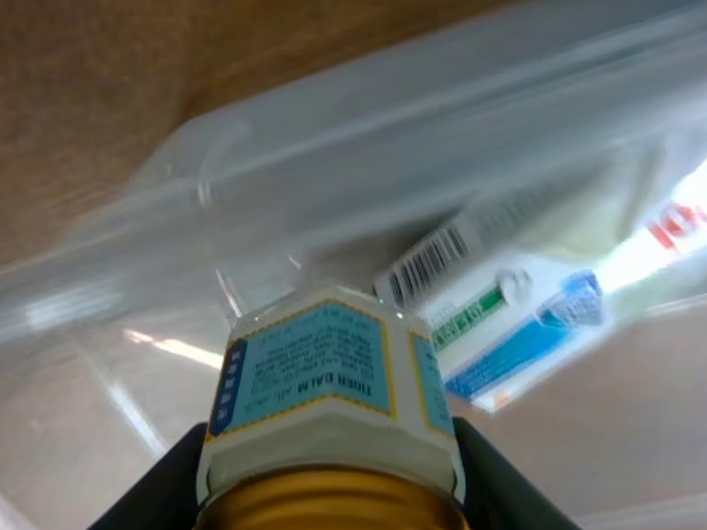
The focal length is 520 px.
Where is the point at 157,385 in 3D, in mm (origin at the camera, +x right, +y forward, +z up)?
(-75, 196, -46)

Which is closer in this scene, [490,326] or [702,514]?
[490,326]

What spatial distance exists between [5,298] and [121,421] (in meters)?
0.066

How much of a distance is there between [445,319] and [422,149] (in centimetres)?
5.0

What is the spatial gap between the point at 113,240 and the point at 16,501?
0.153 meters

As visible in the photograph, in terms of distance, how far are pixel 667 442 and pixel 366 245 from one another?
0.542 feet

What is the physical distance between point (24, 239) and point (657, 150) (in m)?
0.178

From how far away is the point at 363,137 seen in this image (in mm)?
149

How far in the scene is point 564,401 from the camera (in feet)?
0.692

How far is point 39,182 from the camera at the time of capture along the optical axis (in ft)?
0.497

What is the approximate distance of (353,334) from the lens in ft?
0.274

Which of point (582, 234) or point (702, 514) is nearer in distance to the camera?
point (582, 234)

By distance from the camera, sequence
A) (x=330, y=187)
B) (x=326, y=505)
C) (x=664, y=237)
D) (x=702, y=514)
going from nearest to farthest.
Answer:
(x=326, y=505) → (x=664, y=237) → (x=330, y=187) → (x=702, y=514)

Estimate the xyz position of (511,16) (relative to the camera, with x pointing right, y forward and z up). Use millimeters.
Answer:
(40, 134, 64)

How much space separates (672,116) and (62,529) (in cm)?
29.8

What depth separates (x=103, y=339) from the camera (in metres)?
0.183

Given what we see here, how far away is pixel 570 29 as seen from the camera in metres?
0.137

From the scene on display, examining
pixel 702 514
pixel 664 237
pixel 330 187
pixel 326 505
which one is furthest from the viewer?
pixel 702 514

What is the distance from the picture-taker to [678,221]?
0.128m

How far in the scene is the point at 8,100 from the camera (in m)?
0.138

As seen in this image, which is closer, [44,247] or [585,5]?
[585,5]

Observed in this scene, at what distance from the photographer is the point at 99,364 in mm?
189

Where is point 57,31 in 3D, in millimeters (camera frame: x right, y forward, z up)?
(-76, 130, 60)
